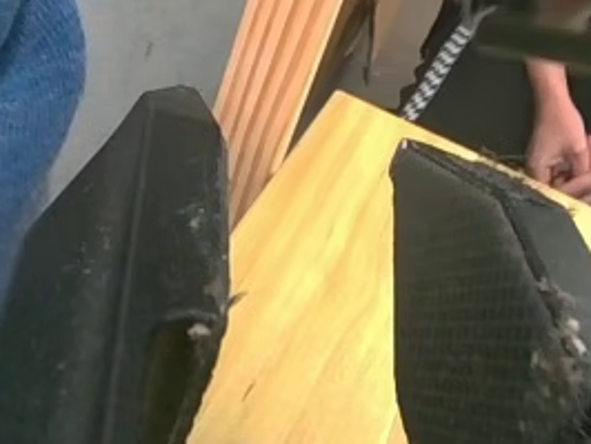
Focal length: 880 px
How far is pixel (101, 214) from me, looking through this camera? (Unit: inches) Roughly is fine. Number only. 3
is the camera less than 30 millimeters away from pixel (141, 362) No
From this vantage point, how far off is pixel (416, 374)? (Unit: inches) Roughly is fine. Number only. 4
